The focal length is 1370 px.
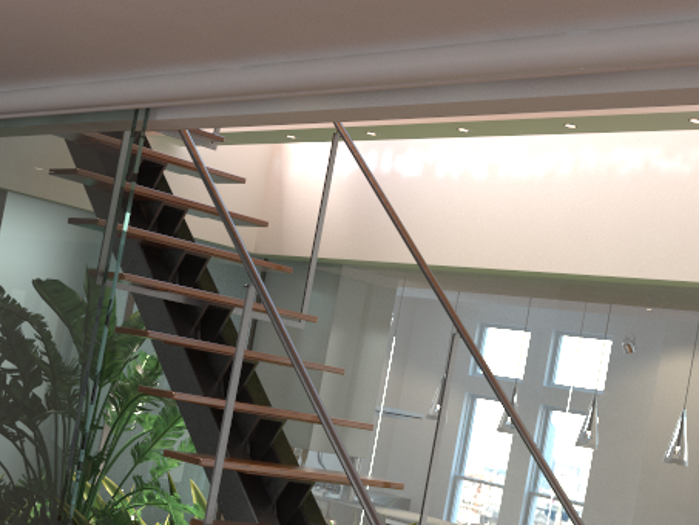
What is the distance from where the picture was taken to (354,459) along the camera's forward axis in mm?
6774

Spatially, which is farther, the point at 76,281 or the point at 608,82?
the point at 76,281

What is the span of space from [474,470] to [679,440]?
45.0 inches

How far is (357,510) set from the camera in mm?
6679

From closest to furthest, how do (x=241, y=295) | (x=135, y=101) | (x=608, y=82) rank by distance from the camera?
(x=608, y=82) < (x=135, y=101) < (x=241, y=295)

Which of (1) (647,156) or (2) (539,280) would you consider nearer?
(1) (647,156)

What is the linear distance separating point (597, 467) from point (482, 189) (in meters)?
1.42

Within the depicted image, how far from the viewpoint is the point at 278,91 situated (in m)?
3.34

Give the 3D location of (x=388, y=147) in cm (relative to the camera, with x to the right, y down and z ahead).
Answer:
(20, -56, 683)

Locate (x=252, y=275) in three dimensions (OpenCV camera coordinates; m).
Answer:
(-0.26, 0.04, 3.79)

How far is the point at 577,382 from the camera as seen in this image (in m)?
5.76

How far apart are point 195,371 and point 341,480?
0.62m

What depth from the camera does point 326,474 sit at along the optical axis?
13.5ft

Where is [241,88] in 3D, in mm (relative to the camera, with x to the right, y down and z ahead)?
(-258, -420, 3424)

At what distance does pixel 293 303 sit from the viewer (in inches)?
292

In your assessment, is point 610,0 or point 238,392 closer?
point 610,0

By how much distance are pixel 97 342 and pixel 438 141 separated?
2.92 m

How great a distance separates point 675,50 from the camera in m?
2.38

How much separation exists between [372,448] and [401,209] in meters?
1.17

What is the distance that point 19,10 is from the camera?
3359mm

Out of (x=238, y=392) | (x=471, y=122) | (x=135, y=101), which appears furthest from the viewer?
(x=471, y=122)

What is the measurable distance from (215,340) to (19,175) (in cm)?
82

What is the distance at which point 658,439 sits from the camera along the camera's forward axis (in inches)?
211
